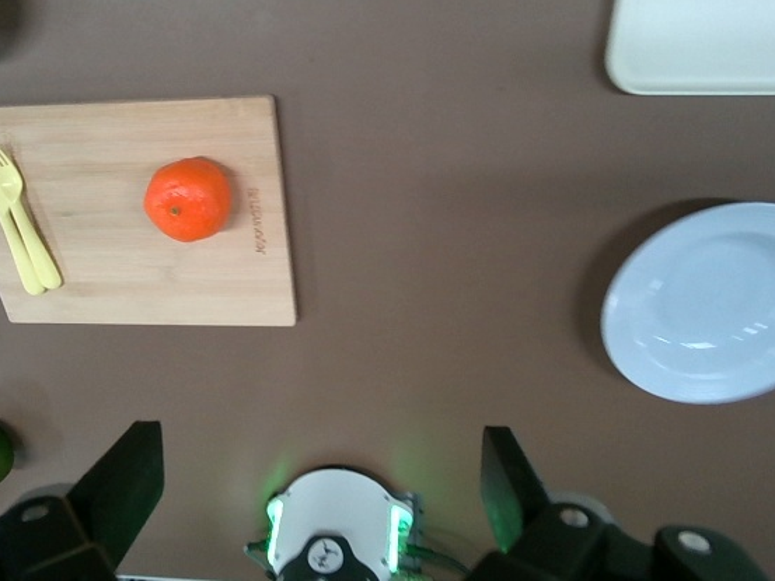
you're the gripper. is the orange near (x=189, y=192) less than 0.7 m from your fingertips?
Yes

